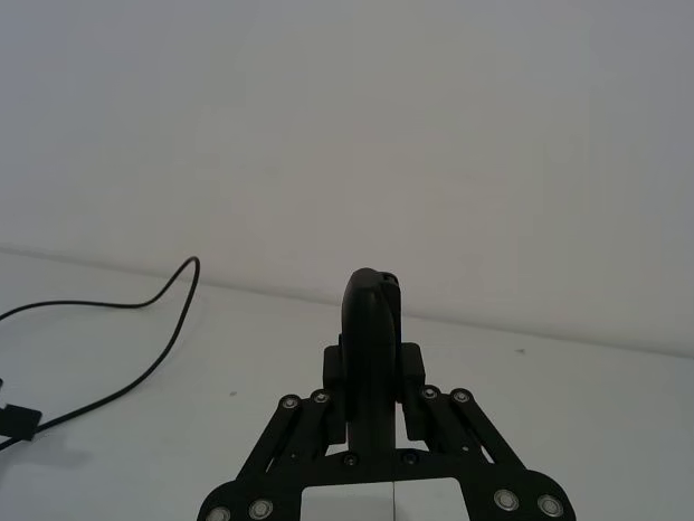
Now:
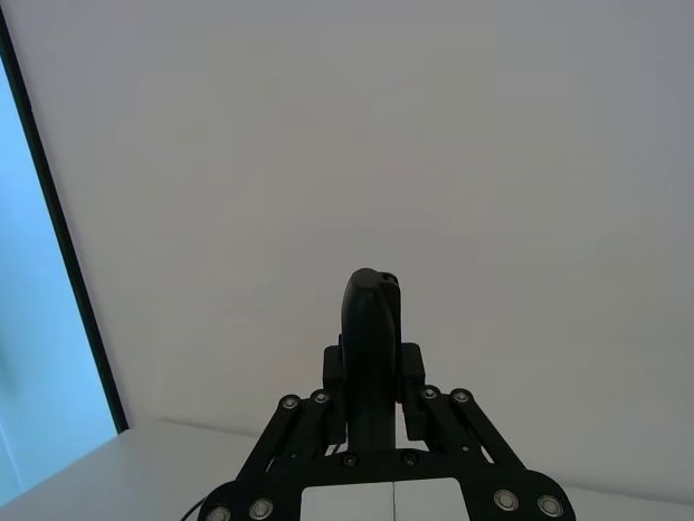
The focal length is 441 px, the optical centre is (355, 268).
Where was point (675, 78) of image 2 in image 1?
out of view
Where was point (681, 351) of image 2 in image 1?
[517, 195]
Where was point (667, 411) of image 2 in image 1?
[495, 251]
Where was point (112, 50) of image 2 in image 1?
out of view
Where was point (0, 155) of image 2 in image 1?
out of view
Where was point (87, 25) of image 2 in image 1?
out of view
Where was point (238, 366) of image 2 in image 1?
[76, 182]
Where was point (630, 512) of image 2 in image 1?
[448, 333]
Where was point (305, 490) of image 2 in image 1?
on the gripper
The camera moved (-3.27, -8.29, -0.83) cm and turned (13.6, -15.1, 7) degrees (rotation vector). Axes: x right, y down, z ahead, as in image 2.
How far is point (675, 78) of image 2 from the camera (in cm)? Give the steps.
Same point in image 1: out of view, so can't triangulate
Depth by eye ≈ 37.7 cm
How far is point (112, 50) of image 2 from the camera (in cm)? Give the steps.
Same point in image 1: out of view, so can't triangulate
Depth by eye ≈ 62.9 cm
